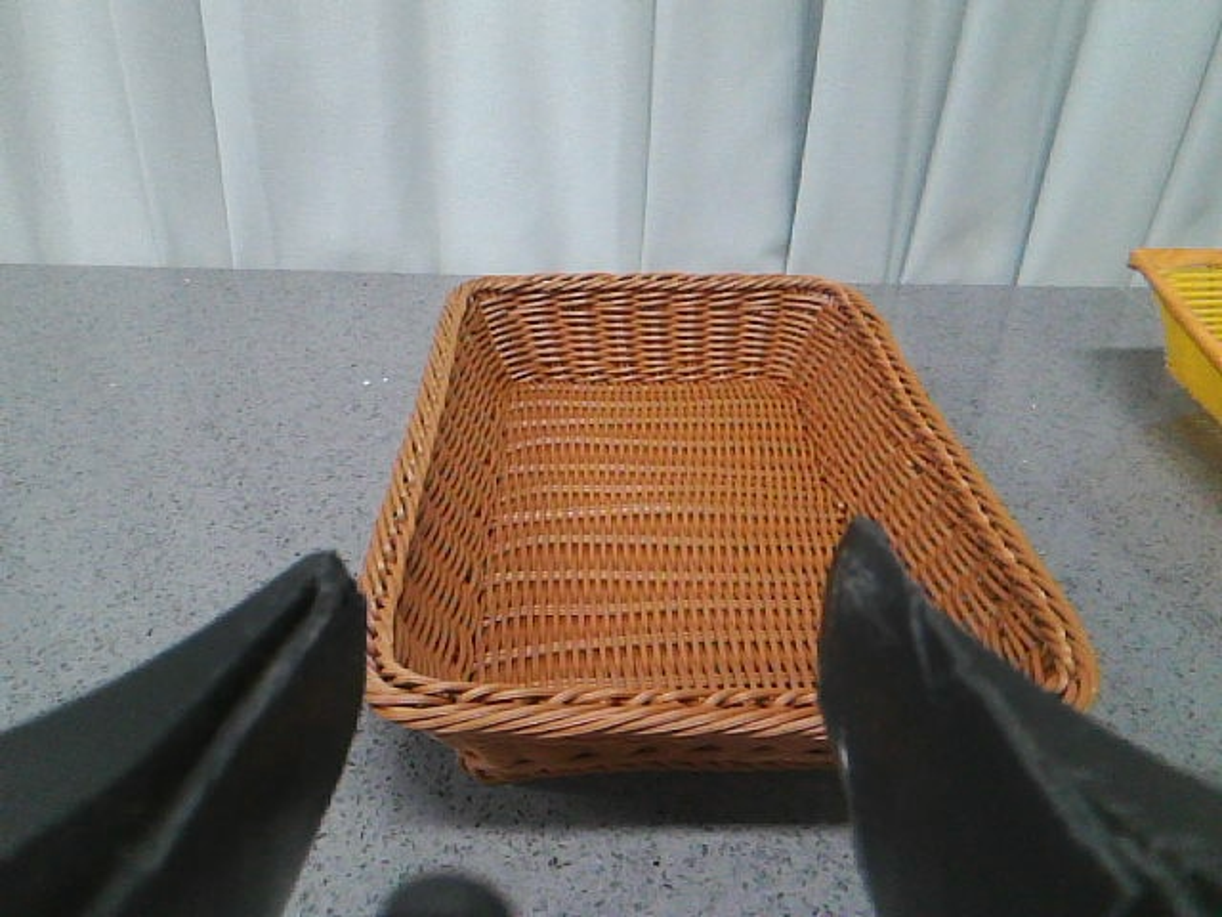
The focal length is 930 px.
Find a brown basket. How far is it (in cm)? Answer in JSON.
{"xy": [726, 709], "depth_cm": 27.9}
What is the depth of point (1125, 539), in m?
0.471
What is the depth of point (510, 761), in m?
0.317
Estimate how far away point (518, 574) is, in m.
0.413
